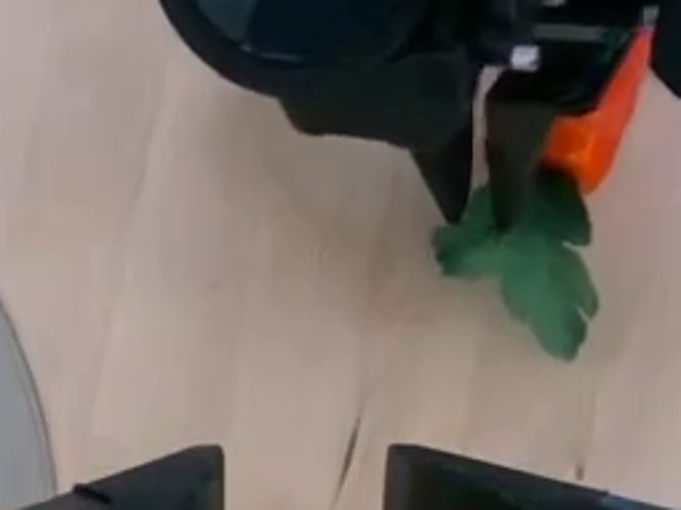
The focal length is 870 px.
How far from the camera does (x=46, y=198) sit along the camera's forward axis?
13.16 inches

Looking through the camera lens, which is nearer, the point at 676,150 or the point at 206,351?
the point at 206,351

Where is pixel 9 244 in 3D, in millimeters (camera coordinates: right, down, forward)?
(-130, -4, 327)

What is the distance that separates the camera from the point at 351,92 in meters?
0.213

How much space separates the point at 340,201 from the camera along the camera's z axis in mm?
354

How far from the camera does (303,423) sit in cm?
32.8

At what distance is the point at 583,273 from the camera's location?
0.343 metres

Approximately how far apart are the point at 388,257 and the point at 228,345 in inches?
2.87

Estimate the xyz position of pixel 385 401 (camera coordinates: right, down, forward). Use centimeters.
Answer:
(1.7, 5.7, 33.5)

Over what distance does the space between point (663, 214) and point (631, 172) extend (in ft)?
0.070

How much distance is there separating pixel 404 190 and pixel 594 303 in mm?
86

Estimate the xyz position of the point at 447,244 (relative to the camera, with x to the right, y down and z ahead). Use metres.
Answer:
(0.039, -0.003, 0.338)

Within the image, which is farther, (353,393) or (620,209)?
(620,209)

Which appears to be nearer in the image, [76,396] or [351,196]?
[76,396]

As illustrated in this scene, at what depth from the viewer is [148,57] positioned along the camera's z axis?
0.357m

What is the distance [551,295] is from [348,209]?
8.4 centimetres

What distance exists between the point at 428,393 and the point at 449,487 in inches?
9.88

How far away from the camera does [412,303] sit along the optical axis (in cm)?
34.7

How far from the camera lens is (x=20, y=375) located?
31.4 centimetres

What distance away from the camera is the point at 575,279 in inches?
13.28

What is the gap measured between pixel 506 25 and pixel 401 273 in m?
0.148
